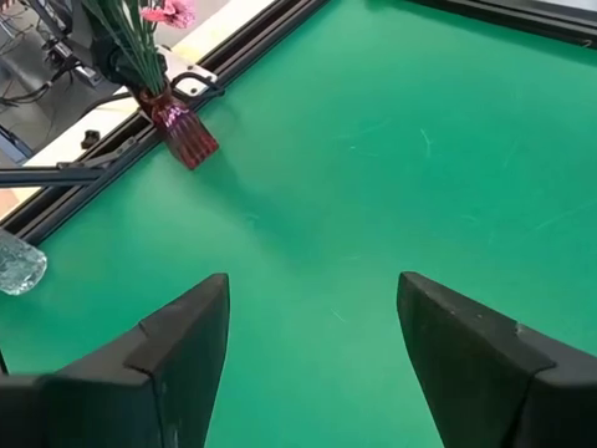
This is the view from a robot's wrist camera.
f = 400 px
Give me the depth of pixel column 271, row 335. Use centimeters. That's 38.7 centimeters.
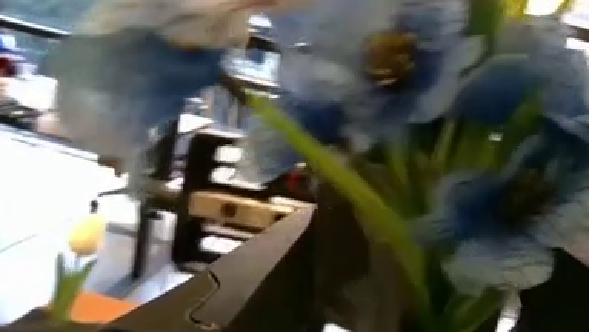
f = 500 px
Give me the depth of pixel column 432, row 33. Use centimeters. That's 7.2 centimeters.
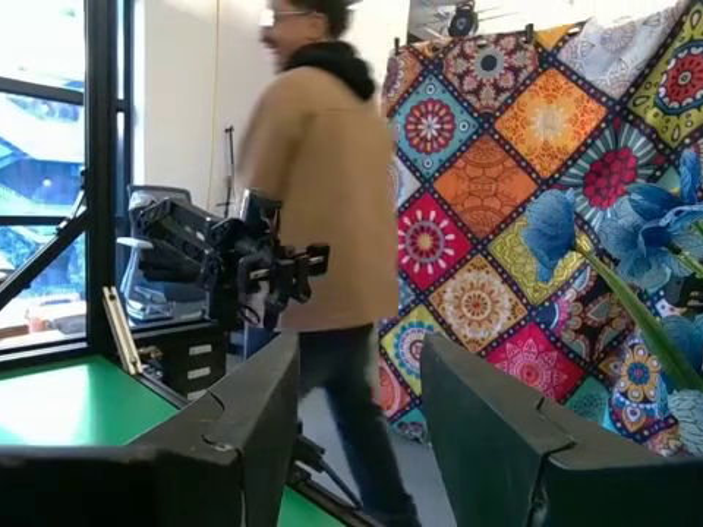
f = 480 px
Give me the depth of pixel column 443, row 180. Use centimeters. That's 206.0 centimeters.
